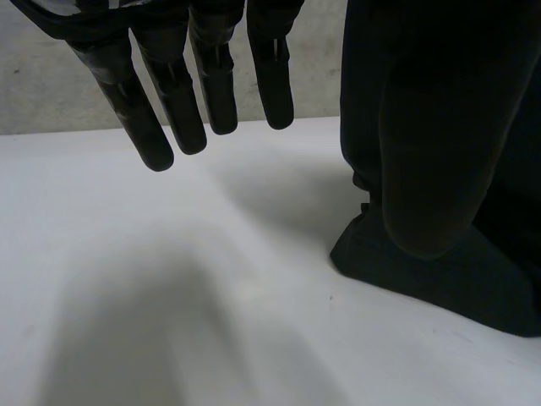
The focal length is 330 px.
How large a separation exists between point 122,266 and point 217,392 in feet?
0.41

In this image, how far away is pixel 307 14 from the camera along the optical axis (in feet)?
2.31

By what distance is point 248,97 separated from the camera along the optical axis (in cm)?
72.0

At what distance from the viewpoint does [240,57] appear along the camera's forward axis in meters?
0.68

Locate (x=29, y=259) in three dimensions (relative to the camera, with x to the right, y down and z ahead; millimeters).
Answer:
(-183, 40, 248)

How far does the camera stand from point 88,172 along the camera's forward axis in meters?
0.39

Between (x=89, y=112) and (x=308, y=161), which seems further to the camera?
(x=89, y=112)

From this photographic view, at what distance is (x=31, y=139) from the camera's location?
53.7cm

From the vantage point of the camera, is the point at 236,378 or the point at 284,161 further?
the point at 284,161

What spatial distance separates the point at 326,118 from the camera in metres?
0.81

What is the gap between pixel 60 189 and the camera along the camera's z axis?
344mm

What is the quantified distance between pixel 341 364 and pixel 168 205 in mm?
211

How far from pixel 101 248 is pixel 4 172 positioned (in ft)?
0.71

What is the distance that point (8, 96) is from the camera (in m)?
0.54

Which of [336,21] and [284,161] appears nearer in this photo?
[284,161]

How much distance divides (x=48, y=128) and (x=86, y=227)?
0.40 meters

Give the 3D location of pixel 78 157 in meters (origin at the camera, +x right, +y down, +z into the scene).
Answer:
(-0.257, -0.064, 0.439)
